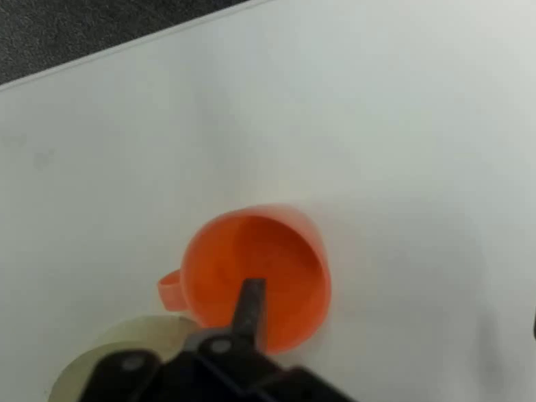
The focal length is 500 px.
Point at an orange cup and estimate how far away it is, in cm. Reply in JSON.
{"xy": [259, 242], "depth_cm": 22.2}
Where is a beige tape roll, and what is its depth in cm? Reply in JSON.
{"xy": [155, 333], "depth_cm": 23.8}
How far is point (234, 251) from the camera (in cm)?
22.3
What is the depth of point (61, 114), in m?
0.22
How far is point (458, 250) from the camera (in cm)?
21.3
